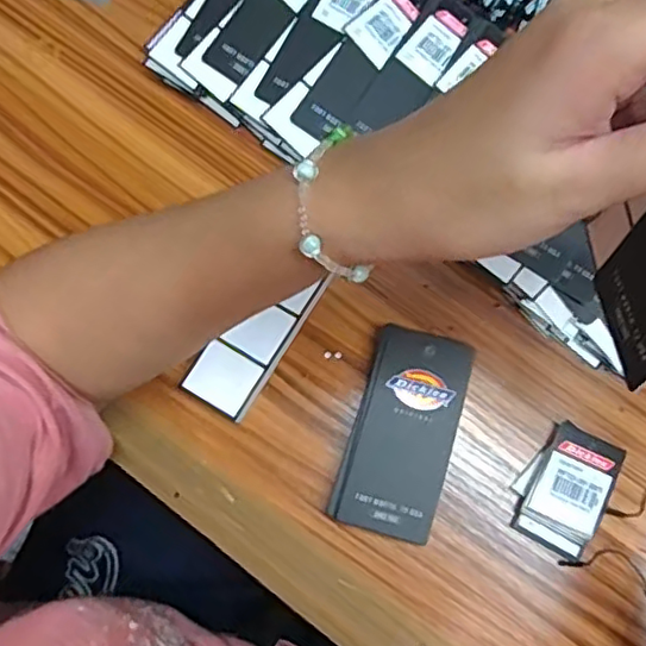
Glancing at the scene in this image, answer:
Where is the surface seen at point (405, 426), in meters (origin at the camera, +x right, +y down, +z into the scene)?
(0.045, 0.055, 0.365)

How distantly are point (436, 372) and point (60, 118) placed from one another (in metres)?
0.29

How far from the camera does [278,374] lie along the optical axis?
39.3cm

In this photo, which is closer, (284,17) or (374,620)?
(374,620)

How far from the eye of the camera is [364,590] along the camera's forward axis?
369 mm

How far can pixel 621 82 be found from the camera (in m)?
0.16

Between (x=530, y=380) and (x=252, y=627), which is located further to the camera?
(x=252, y=627)

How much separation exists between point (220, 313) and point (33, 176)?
0.26 meters

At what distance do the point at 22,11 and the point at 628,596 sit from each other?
500mm

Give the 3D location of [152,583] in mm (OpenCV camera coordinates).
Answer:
(-115, 179, 486)

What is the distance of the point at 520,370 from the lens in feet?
1.26

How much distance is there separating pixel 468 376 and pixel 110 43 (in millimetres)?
317

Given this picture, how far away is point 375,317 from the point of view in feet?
1.30

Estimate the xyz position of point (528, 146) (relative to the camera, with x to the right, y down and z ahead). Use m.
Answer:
(0.054, -0.046, 0.175)

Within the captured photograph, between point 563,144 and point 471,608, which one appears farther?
point 471,608

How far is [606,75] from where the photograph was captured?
0.16 meters

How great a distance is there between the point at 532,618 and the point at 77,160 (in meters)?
0.39

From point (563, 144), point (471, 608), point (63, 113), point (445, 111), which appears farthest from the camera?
point (63, 113)

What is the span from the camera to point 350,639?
0.37 meters

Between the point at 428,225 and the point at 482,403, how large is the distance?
20.4cm

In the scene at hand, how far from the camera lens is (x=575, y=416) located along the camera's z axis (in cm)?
37.7

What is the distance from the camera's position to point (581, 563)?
0.36 metres

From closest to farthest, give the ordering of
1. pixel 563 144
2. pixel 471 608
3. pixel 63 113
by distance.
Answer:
pixel 563 144 < pixel 471 608 < pixel 63 113
